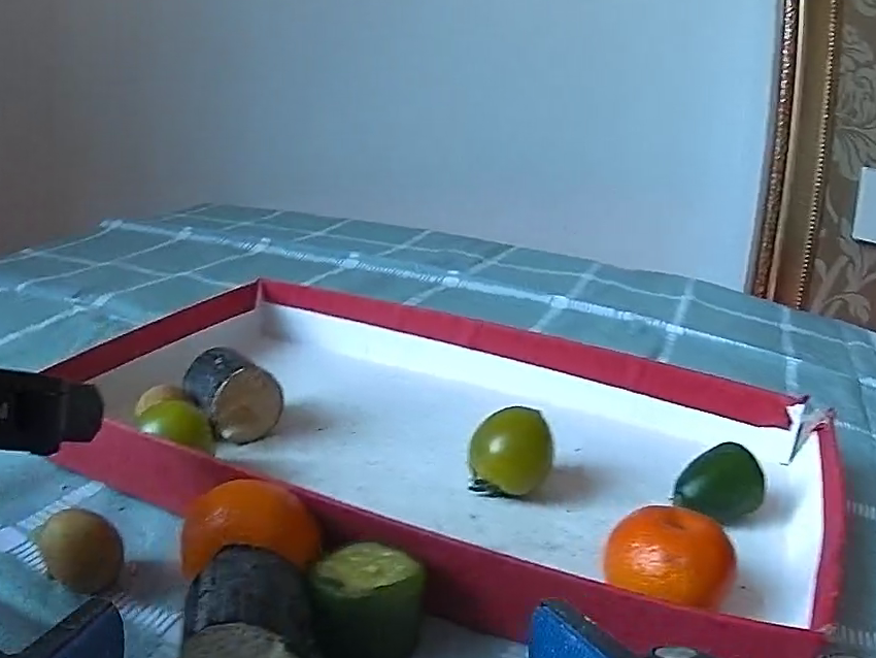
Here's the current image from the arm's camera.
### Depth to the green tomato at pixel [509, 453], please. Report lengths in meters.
About 0.293 m.

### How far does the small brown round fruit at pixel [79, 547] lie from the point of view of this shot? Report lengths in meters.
About 0.238 m.

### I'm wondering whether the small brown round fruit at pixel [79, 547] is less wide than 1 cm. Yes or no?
No.

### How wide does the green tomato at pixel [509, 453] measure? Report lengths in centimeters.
About 3.3 cm.

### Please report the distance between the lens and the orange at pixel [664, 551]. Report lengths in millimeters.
About 221 mm.

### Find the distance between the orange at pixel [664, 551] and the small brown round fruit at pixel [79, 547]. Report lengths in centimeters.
About 18.5 cm.

